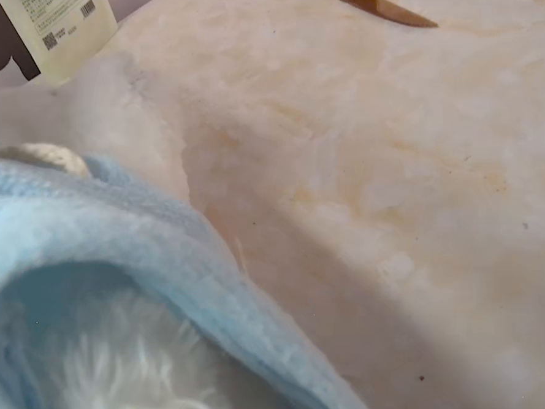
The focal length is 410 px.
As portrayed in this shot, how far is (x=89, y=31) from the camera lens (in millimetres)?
518

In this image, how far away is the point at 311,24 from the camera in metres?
0.45

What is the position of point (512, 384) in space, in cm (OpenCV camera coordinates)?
(9.6, 7.3, 21.5)

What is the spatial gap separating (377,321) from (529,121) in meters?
0.16

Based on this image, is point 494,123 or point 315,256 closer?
point 315,256

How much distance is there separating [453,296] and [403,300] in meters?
0.02

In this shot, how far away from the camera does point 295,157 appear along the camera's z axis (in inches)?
13.02

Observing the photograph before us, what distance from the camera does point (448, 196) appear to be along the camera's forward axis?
287 mm

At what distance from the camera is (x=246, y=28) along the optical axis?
18.82 inches

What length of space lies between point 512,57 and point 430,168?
0.377 feet

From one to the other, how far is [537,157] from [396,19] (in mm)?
183

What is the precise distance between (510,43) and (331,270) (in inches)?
8.75

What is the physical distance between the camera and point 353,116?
0.35m

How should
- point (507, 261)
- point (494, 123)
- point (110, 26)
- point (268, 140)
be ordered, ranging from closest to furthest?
1. point (507, 261)
2. point (494, 123)
3. point (268, 140)
4. point (110, 26)

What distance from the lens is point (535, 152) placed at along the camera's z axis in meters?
0.30

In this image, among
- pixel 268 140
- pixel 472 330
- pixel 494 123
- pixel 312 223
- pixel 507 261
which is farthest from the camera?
pixel 268 140

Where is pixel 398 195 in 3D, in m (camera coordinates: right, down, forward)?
(0.071, -0.005, 0.293)

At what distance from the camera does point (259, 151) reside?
34.2cm

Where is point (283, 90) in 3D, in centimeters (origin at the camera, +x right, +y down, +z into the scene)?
(0.5, -9.4, 39.0)

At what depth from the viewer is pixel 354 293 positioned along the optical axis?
0.824 ft

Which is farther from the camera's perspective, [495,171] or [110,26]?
[110,26]

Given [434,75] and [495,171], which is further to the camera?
[434,75]

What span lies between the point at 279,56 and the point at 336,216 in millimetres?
202
